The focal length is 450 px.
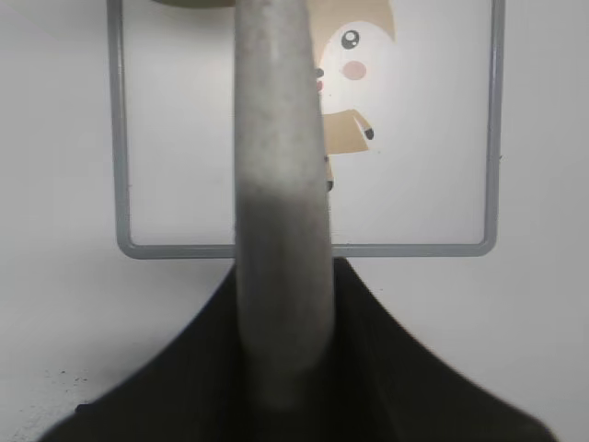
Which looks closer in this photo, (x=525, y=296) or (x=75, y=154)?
(x=75, y=154)

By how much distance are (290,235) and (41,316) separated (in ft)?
0.801

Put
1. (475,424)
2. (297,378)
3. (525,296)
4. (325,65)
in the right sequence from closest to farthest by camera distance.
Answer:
(475,424) → (297,378) → (325,65) → (525,296)

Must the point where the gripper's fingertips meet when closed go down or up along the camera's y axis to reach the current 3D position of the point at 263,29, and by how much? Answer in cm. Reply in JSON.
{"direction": "up", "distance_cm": 5.8}

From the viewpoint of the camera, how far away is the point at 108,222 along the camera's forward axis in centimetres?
26.3

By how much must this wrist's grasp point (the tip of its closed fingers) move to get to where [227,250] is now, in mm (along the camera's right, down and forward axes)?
(-39, 2, 143)

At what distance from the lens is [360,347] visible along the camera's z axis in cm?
7.9

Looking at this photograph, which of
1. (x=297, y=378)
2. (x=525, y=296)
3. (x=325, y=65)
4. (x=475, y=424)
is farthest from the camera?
(x=525, y=296)

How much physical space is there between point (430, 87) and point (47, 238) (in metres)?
0.237

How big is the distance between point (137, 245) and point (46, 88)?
10.0 centimetres

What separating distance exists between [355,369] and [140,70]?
0.735ft

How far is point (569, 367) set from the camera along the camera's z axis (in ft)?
0.937

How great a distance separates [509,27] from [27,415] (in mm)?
364

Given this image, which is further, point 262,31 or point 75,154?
point 75,154

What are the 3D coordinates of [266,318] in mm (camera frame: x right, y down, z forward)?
(-5, 21, 83)

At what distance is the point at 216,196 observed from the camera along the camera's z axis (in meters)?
0.261

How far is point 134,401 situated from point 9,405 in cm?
27.1

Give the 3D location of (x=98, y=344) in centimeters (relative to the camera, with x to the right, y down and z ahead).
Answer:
(-11.8, 8.3, 27.0)

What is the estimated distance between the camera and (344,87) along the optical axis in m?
0.258

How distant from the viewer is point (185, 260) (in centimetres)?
26.8

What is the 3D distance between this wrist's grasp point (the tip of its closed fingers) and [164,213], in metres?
0.159

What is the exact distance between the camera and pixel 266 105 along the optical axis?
0.082 meters

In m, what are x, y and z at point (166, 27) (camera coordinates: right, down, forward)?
(-0.072, -0.097, 0.250)

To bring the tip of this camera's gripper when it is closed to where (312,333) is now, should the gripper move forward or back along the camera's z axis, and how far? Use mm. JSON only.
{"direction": "back", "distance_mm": 37}

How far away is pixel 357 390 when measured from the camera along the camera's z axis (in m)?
0.077

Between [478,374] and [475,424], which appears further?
[478,374]

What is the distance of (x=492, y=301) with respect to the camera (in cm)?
27.9
